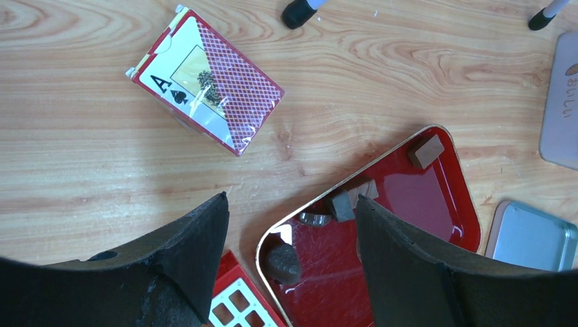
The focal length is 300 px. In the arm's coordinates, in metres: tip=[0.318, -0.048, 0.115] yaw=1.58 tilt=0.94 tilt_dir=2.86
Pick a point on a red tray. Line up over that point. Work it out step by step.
Red tray: pixel (424, 194)
Where the gripper would land: (245, 185)
Gap right in the image ≈ 0.197 m
Gap up in the image ≈ -0.013 m
Image right, in the arm's axes = (cos(yaw), sin(yaw)) = (cos(1.58), sin(1.58)) = (-0.009, 1.000)
Image up, in the arm's axes = (-sin(yaw), cos(yaw)) = (-1.000, -0.009)
Move = gap right * image right + gap up * image up = 0.197 * (-0.009, 1.000) + (-0.013) * (-1.000, -0.009) = (0.011, 0.197) m
Goal = tip + move = (0.318, -0.048) + (0.011, 0.197) = (0.329, 0.149) m
Distance to move = sqrt(0.011^2 + 0.197^2) = 0.197 m
Lined up before the move (within 0.02 m)? 0.197 >= 0.02, so no
